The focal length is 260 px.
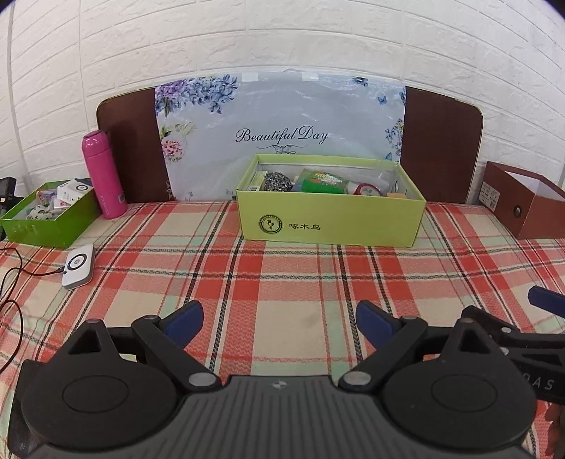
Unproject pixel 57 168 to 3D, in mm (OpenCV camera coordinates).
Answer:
(-613, -193, 515)

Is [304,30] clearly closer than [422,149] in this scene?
Yes

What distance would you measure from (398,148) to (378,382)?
1.665 ft

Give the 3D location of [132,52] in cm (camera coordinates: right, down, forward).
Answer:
(-29.8, -38.1, 37.4)

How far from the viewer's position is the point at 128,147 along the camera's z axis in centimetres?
47.7

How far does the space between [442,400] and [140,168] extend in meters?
0.606

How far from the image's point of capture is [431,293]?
31.2 cm

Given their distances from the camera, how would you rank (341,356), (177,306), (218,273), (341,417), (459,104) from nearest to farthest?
(341,417), (341,356), (177,306), (218,273), (459,104)

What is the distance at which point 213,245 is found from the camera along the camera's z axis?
0.403 metres

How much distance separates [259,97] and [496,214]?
57.7 centimetres

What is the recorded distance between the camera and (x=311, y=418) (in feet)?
0.153

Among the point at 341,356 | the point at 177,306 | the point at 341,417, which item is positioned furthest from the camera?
the point at 177,306

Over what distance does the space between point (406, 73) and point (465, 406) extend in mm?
549

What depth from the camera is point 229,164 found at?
1.642ft

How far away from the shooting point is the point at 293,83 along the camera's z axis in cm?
40.8

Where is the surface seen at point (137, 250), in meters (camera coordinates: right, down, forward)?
(-0.237, 0.019, 0.396)

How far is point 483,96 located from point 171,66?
0.674 metres

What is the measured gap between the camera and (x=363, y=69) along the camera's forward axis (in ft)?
1.319

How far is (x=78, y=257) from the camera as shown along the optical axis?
35.3cm

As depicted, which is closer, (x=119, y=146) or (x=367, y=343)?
(x=367, y=343)

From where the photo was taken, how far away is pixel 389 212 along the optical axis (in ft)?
1.159

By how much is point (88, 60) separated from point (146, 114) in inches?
9.14

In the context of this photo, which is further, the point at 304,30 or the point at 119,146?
the point at 119,146
